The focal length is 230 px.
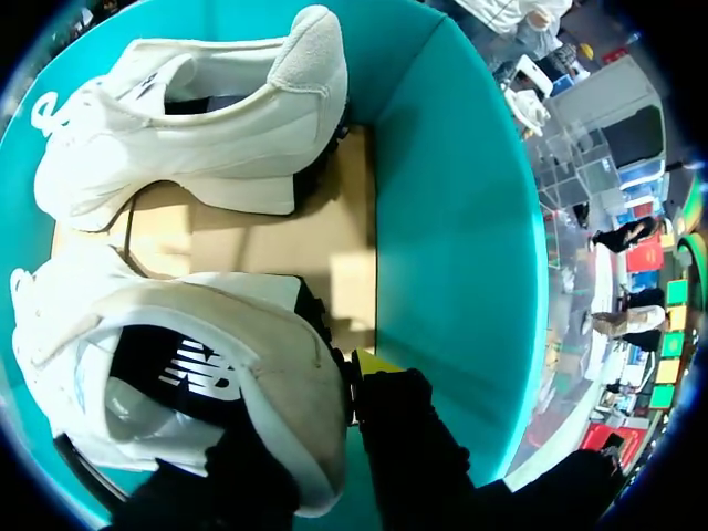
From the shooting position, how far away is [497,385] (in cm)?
6.5

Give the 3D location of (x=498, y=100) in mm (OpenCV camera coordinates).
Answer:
(64, -69, 64)

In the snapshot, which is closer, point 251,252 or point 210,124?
point 210,124

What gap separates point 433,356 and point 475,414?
0.132 feet

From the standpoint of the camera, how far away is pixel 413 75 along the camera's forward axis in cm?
12.1

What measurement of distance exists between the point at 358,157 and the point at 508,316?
171 millimetres

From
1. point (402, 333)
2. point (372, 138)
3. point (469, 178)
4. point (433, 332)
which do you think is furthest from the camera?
point (372, 138)

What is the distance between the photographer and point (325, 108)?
3.55 inches

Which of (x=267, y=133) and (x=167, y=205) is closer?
(x=267, y=133)

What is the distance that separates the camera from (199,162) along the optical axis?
94mm

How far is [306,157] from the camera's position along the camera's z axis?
0.120 meters

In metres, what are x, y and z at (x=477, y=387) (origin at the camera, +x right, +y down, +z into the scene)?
(0.053, 0.050, 0.075)

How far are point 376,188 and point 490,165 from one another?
0.121 m

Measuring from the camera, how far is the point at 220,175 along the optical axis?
0.112 metres

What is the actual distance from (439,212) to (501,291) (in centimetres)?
5.3

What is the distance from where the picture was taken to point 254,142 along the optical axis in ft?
0.309

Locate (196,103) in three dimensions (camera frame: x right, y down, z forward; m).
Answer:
(-0.107, -0.116, 0.112)

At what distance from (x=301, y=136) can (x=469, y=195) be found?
0.272ft

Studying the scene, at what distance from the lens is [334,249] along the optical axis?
0.176m

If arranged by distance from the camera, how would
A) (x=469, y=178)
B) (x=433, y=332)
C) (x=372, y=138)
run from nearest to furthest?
(x=469, y=178) → (x=433, y=332) → (x=372, y=138)

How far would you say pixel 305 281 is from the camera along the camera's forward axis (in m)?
0.168

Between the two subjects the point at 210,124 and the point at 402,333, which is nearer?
the point at 210,124

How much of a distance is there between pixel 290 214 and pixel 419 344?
0.124m
